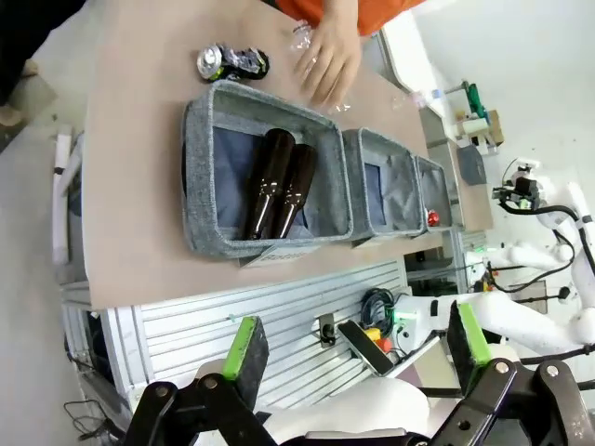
1. How far from the point at x=305, y=306 is the point at x=23, y=302 in centimetres?
96.8
2. How far from the point at x=469, y=86 is the point at x=316, y=185 in centimetres?
188.6
3. How far from the point at x=575, y=192 is the point at x=431, y=13 in centimetres?
223.8
4. please estimate depth for the point at x=575, y=192
Give it in centimetres.
78.8
5. What's the depth of the point at x=305, y=306 in this frame in centimetres?
80.8
6. I'd like the distance from the camera to the point at x=431, y=13. Give it in centimetres.
224.9
7. What's the distance from my viewpoint to the point at x=557, y=66 in centimetres?
234.8
8. depth of the point at x=23, y=302
Give it in centimetres.
86.6
